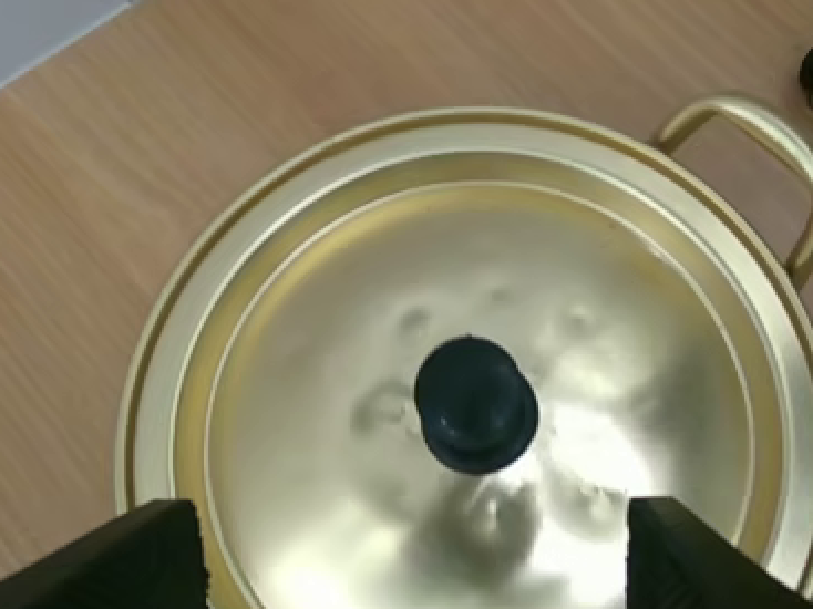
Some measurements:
Input: Let me know whether the black knob seen at (479, 404) exceeds 50 millimetres in width. (yes/no)
Output: no
Input: Estimate the distance from the camera to the black knob seen at (479, 404).
Output: 180 millimetres
